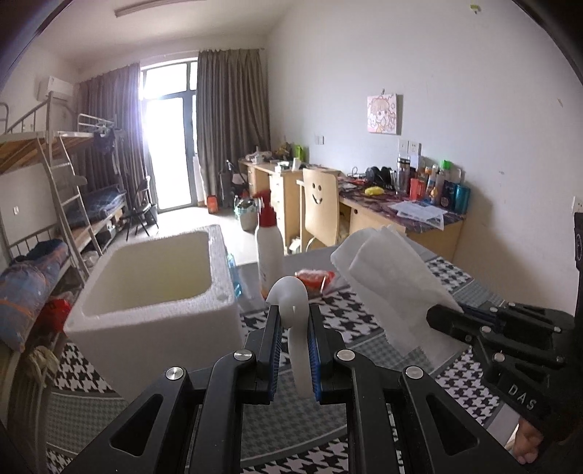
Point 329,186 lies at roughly 109.2 cm from the camera.
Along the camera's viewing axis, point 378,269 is 16.5 cm out.
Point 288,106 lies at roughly 256.0 cm from the camera.
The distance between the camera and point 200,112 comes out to 281.1 cm.
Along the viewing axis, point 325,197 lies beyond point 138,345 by 101.2 cm.
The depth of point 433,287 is 13.9 cm.
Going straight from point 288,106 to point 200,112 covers 142.7 cm.
